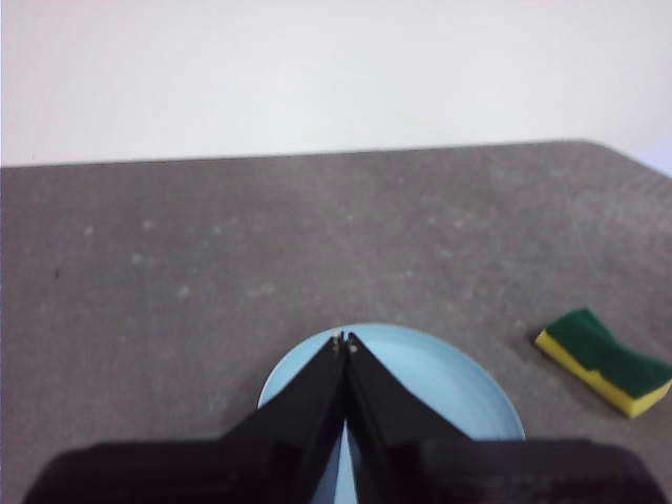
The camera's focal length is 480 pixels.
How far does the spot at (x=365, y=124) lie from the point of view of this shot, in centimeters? ~83.7 centimeters
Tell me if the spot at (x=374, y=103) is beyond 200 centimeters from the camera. no
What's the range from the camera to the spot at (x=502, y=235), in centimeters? ~67.3 centimeters
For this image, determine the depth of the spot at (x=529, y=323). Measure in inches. ~20.3 inches
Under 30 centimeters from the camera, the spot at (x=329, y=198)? no
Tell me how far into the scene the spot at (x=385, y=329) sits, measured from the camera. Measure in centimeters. ~44.3 centimeters
